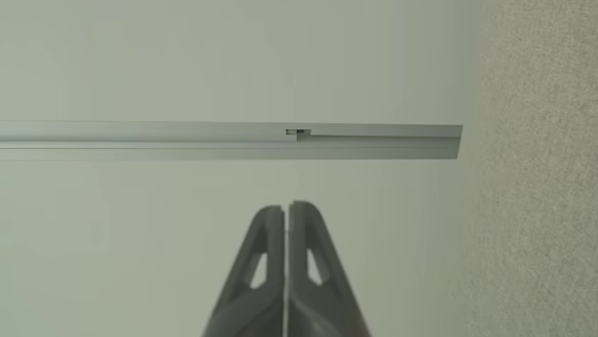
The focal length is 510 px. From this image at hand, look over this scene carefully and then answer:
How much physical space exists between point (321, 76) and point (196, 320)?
0.454 meters

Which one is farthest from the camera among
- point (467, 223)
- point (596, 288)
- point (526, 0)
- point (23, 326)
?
point (23, 326)

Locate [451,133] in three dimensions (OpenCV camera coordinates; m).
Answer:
(0.213, -0.051, 0.741)

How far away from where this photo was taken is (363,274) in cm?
83.3

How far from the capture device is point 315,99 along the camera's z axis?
2.342 feet

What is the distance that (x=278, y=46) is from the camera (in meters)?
0.683

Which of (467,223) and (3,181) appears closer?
(467,223)

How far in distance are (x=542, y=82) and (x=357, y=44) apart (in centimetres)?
43.2

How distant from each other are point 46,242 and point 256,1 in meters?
0.497

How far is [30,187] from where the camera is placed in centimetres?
75.5

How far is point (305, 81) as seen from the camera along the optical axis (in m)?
0.703

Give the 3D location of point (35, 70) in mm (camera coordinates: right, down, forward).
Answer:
(-361, -134, 684)

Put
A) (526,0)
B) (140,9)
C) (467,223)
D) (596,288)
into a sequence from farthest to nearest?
1. (140,9)
2. (467,223)
3. (526,0)
4. (596,288)

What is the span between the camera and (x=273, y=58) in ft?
2.262

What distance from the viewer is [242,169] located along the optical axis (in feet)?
2.491

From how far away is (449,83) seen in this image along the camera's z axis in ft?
2.340

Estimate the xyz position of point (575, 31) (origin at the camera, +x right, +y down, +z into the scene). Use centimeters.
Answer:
(12.8, -6.3, 24.3)

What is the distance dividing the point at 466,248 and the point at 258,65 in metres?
0.405

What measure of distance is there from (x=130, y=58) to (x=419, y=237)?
0.504m

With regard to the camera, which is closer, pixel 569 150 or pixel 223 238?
pixel 569 150

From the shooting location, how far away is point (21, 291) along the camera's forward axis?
82.8 cm

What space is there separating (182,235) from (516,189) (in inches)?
23.30

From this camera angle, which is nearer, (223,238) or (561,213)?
(561,213)
